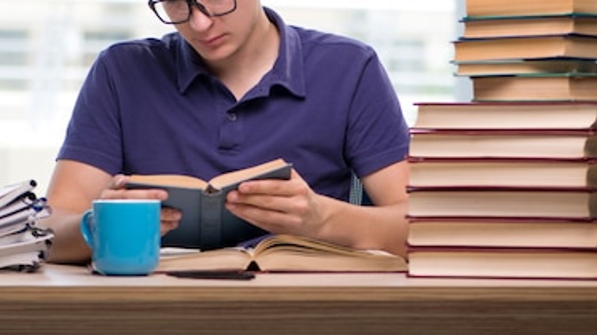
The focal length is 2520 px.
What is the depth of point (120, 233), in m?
2.616
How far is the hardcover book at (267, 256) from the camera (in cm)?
267.5
